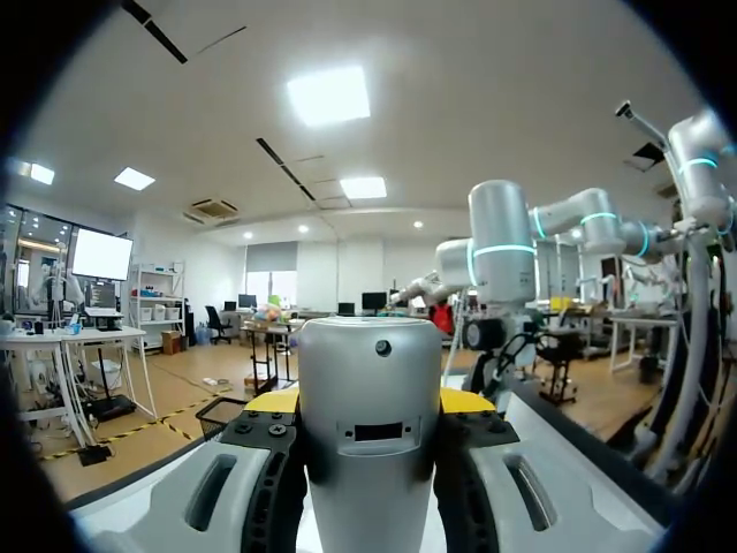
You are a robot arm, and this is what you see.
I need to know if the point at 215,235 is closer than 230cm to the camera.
No.
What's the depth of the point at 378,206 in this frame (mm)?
Approximately 4038mm.
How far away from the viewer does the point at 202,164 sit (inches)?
Approximately 83.3in.
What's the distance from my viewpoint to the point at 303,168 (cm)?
Approximately 270.5cm.
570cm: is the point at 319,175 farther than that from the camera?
No.
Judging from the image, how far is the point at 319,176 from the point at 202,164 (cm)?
Approximately 158.4cm.
